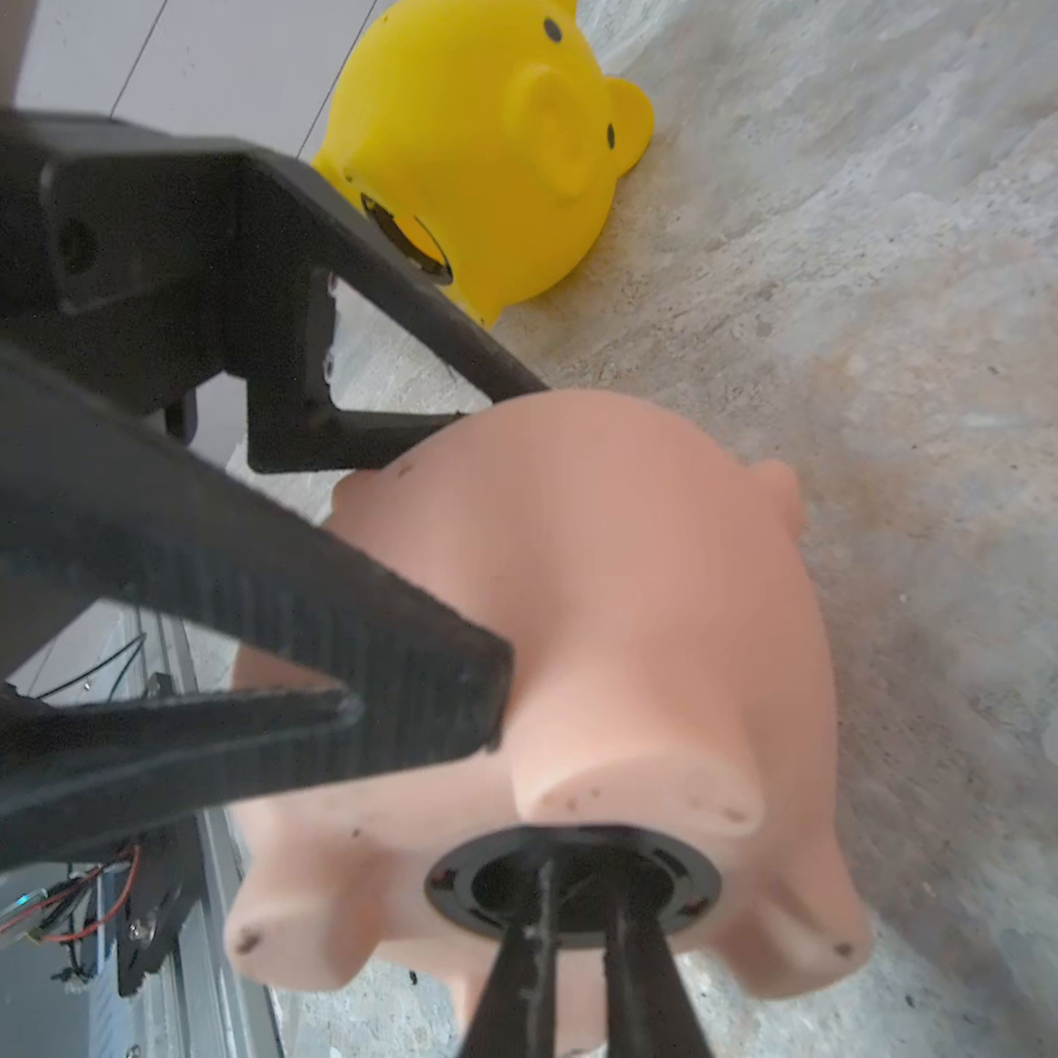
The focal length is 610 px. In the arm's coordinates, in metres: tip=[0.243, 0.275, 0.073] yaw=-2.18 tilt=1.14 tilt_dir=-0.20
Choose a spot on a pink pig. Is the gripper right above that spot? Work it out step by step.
Pink pig: at (567, 516)
Going straight down, the gripper lands at: (583, 894)
Gap right in the image ≈ 0.021 m, ignoring height (the point only appears left of the landing spot because of the viewpoint)
Gap up in the image ≈ 0.042 m
Image right, in the arm's axes = (cos(yaw), sin(yaw)) = (cos(-2.18), sin(-2.18)) = (-0.572, -0.820)
Image up, in the arm's axes = (-sin(yaw), cos(yaw)) = (0.820, -0.572)
Move = gap right × image right + gap up × image up = 0.021 × (-0.572, -0.820) + 0.042 × (0.820, -0.572) = (0.022, -0.041) m
Target = tip + move = (0.243, 0.275) + (0.022, -0.041) = (0.265, 0.234) m
Distance to move = √(0.022² + (-0.041)²) = 0.047 m
Lined up (within 0.02 m)? 0.047 ≥ 0.02, so no
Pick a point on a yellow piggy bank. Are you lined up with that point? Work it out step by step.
Yellow piggy bank: at (482, 142)
Going straight down, the gripper lands at: (583, 894)
Gap right in the image ≈ -0.034 m
Gap up in the image ≈ 0.214 m
Image right, in the arm's axes = (cos(yaw), sin(yaw)) = (cos(-2.18), sin(-2.18)) = (-0.572, -0.820)
Image up, in the arm's axes = (-sin(yaw), cos(yaw)) = (0.820, -0.572)
Move = gap right × image right + gap up × image up = -0.034 × (-0.572, -0.820) + 0.214 × (0.820, -0.572) = (0.195, -0.095) m
Target = tip + move = (0.243, 0.275) + (0.195, -0.095) = (0.438, 0.180) m
Distance to move = √(0.195² + (-0.095)²) = 0.217 m
Lined up (within 0.02 m)? 0.217 ≥ 0.02, so no
